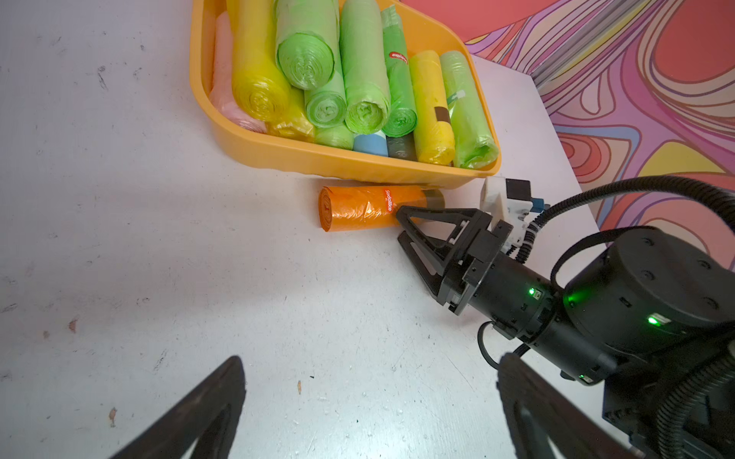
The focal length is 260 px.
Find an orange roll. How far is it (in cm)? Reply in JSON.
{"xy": [353, 207], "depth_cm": 25.5}
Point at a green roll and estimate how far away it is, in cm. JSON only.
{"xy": [361, 27], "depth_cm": 26.5}
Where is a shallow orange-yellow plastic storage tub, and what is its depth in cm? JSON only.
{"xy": [258, 150], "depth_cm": 21.6}
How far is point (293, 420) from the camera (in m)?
0.212
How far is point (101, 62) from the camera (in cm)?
23.4
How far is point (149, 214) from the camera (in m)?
0.213
